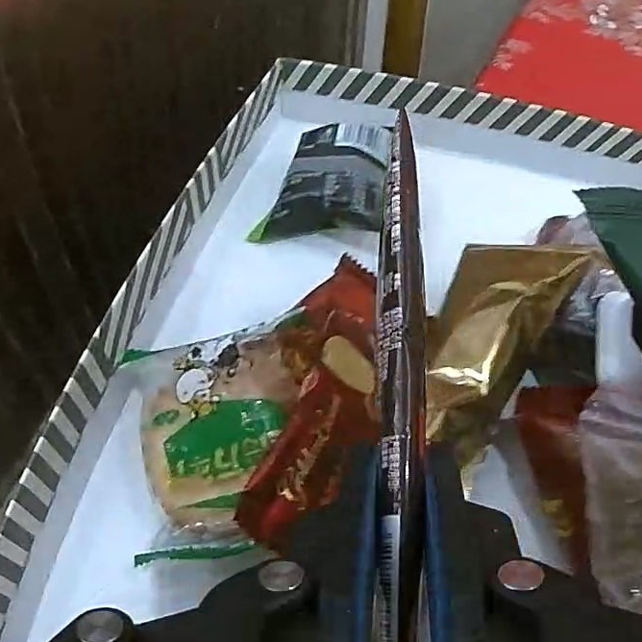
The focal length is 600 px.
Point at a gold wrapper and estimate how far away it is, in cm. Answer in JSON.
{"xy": [494, 331], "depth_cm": 17.3}
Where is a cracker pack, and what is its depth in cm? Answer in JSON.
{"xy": [206, 436], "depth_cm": 14.6}
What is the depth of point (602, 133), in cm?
27.0
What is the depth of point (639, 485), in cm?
13.4
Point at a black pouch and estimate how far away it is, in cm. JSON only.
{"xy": [331, 186], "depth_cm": 22.8}
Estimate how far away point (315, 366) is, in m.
0.155
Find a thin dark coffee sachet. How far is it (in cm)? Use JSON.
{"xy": [400, 292], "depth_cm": 13.0}
